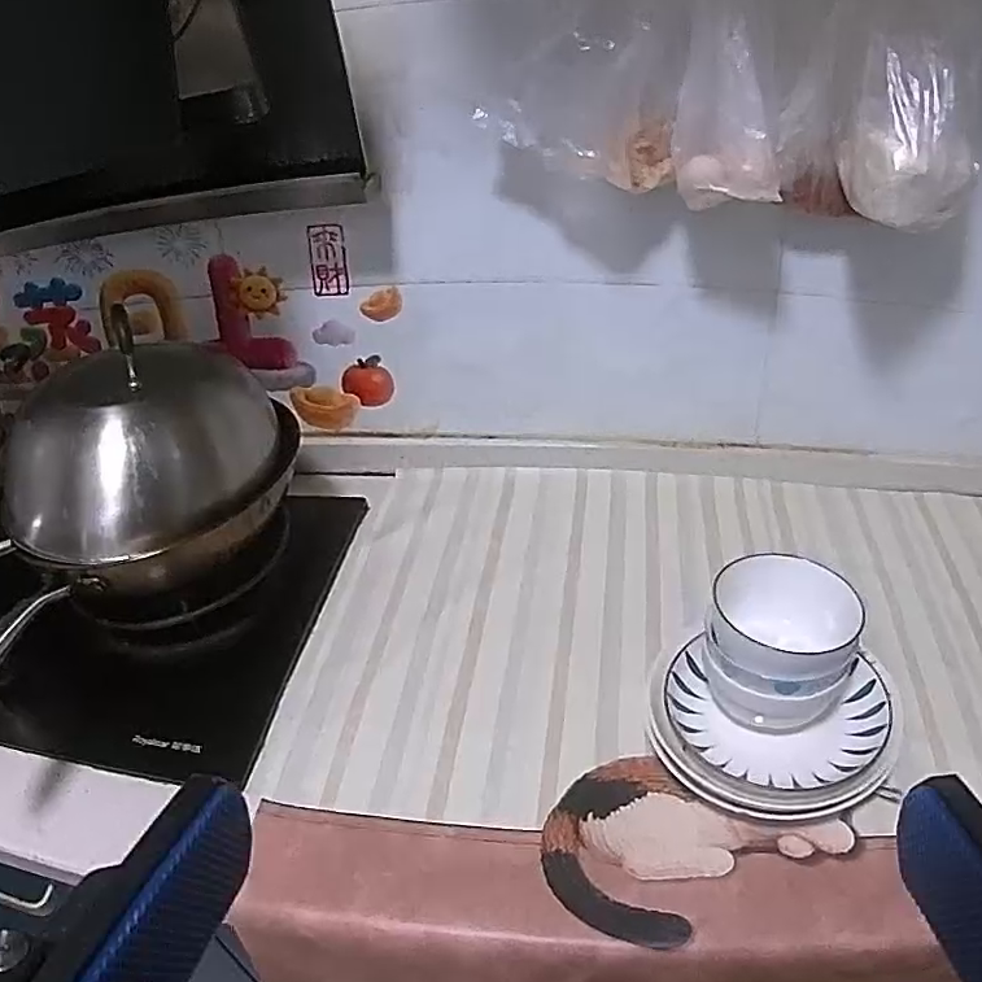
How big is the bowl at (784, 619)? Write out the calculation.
Real span ~ 10.7 cm
Edge pixels: (711, 609), (859, 637)
Apparent span = sqrt((859 - 711)**2 + (637 - 609)**2) = 151 px
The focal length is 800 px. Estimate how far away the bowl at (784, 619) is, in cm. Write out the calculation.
Depth = focal length * real span / apparent span = 800 * 10.7 / 151 = 56.7 cm
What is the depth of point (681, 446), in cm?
86.3
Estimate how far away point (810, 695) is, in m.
0.524
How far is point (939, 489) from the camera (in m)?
0.854
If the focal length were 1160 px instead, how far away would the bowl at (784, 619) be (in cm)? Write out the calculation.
Depth = focal length * real span / apparent span = 1160 * 10.7 / 151 = 82.2 cm
